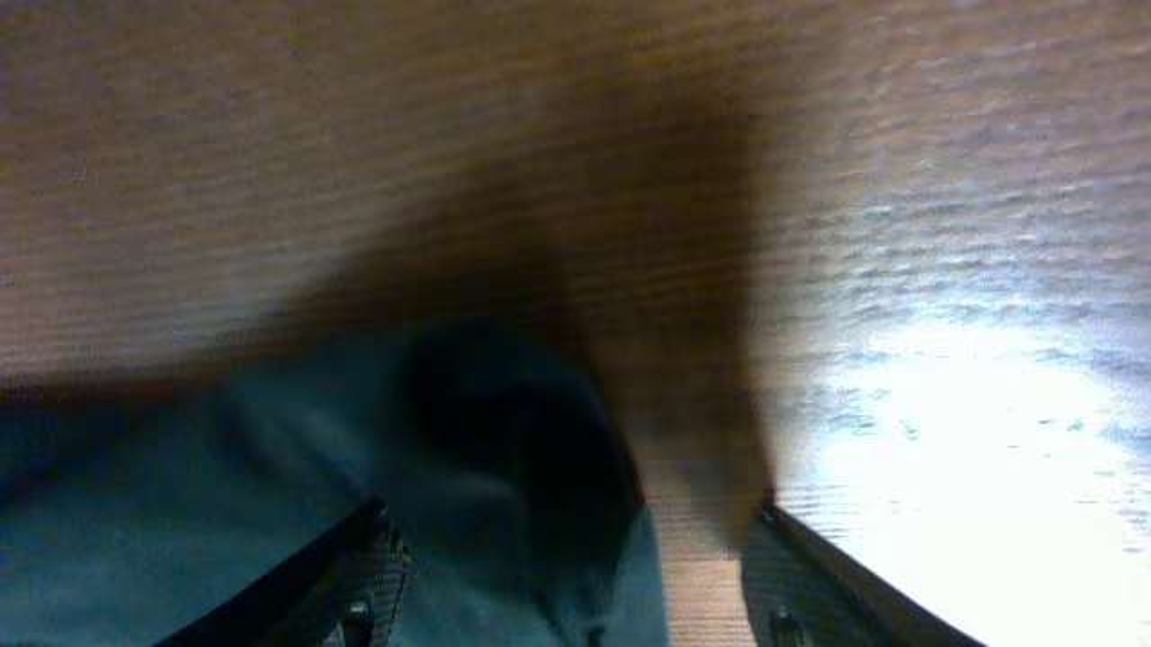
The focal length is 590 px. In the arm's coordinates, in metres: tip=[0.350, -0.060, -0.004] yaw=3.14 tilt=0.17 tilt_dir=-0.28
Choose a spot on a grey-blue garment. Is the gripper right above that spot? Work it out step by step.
Grey-blue garment: pixel (437, 421)
Spot straight below the gripper: (574, 513)
Error right in the image ≈ -0.023 m
Error up in the image ≈ 0.016 m
Image right, in the arm's axes = (cos(yaw), sin(yaw)) = (cos(3.14), sin(3.14)) = (-1.000, 0.002)
Image up, in the arm's axes = (-sin(yaw), cos(yaw)) = (-0.002, -1.000)
Move = error right × image right + error up × image up = -0.023 × (-1.000, 0.002) + 0.016 × (-0.002, -1.000) = (0.023, -0.016) m
Target = tip + move = (0.350, -0.060) + (0.023, -0.016) = (0.373, -0.076) m
Distance to move = √(0.023² + (-0.016)²) = 0.028 m
Lined up (within 0.02 m)? 0.028 ≥ 0.02, so no
